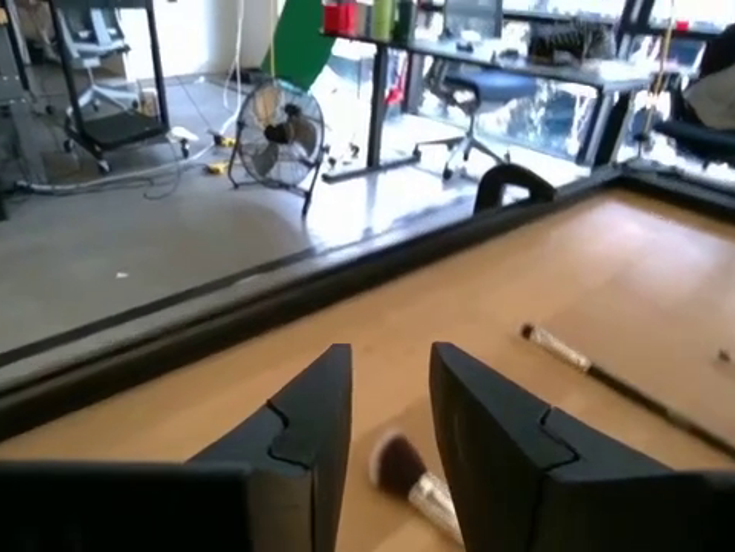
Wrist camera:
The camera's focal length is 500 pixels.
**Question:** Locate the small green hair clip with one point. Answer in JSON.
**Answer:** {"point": null}

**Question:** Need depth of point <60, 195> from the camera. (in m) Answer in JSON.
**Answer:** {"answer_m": 2.48}

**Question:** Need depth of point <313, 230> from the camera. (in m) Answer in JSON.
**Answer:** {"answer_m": 2.35}

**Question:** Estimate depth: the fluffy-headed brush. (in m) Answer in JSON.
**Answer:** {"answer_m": 0.23}

